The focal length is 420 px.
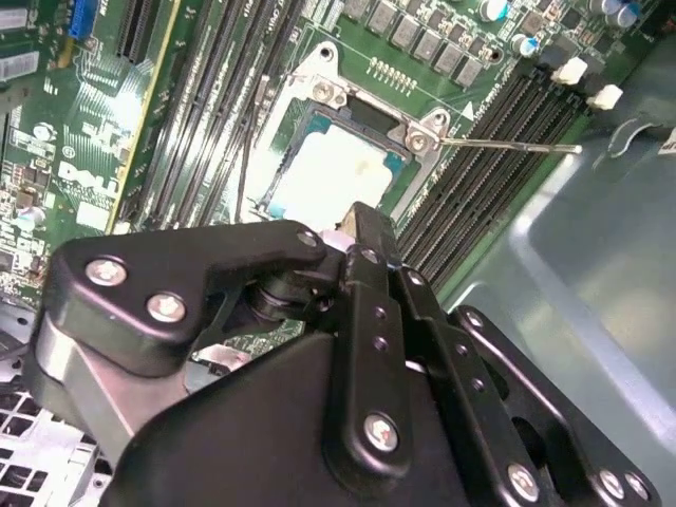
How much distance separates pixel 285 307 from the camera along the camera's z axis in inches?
4.27

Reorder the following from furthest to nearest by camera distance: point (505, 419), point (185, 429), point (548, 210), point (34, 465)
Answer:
point (34, 465)
point (548, 210)
point (505, 419)
point (185, 429)

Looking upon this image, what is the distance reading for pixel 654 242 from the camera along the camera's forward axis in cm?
14.5

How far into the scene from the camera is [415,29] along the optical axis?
159 millimetres

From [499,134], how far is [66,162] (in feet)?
0.639

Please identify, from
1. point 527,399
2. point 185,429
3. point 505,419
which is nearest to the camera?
point 185,429

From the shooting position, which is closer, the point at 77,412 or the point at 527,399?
the point at 77,412

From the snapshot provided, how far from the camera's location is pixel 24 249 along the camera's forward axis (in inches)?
8.19

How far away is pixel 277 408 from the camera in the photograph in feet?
0.214

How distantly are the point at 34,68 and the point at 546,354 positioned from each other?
214mm

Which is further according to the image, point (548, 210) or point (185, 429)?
point (548, 210)

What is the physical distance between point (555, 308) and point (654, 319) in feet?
0.128

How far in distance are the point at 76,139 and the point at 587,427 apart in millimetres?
211

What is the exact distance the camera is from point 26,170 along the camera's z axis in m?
0.185

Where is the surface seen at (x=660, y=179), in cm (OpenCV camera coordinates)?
(12.0, -2.7, 15.3)

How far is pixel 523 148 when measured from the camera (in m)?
0.189

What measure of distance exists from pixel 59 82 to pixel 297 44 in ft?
0.321

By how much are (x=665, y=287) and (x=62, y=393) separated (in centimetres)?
16.9

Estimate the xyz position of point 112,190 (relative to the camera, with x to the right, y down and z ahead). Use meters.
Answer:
(-0.105, -0.028, 0.194)

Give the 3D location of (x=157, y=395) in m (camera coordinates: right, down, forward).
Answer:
(-0.028, 0.022, 0.064)

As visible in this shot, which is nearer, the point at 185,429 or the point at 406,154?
the point at 185,429

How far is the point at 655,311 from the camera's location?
13.6 centimetres

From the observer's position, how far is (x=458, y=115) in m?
0.184
